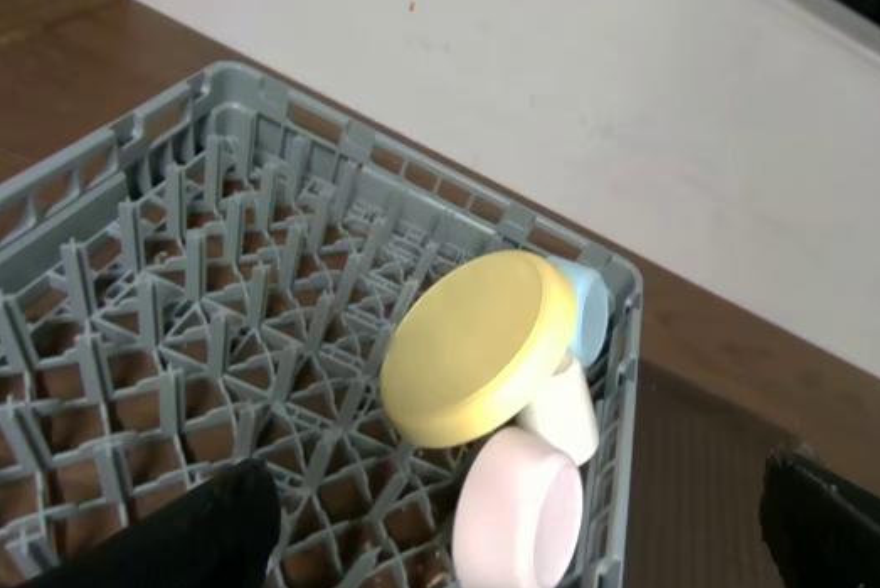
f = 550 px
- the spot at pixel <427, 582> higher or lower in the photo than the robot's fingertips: Lower.
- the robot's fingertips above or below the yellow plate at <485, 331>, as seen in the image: Below.
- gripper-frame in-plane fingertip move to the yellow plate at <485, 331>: Left by 21 mm, then down by 136 mm.
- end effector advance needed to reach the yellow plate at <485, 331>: 286 mm.
